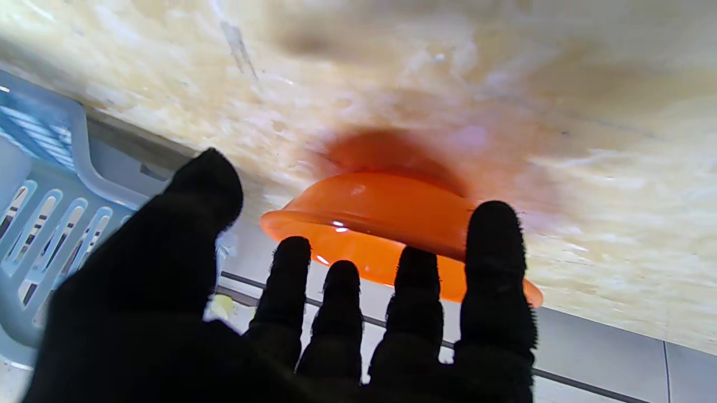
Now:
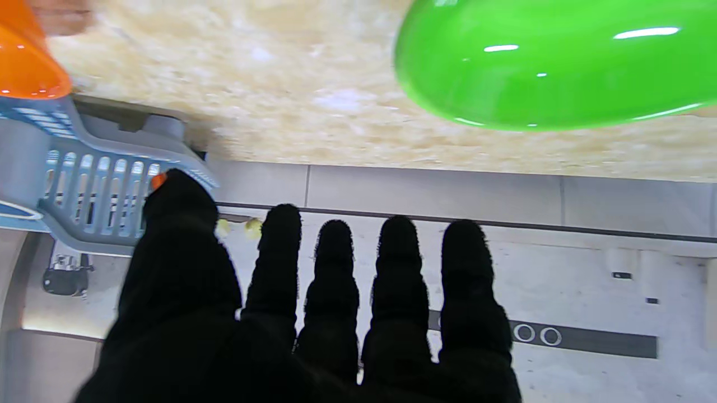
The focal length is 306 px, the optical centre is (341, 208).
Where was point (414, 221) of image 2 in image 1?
hidden
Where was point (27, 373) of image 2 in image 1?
out of view
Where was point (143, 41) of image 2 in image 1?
[263, 62]
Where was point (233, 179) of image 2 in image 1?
[253, 248]
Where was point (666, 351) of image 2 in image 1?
out of view
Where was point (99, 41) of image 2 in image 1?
[179, 42]
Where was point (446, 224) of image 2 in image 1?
hidden
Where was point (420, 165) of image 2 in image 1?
hidden
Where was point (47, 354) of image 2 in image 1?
out of view
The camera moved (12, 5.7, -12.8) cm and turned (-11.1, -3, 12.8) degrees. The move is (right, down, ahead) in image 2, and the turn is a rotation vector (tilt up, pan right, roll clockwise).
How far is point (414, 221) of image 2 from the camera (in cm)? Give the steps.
Same point in image 1: hidden, so can't triangulate
Depth by eye: about 60.0 cm
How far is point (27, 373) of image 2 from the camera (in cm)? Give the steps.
Same point in image 1: out of view, so can't triangulate
Depth by eye: about 69.8 cm
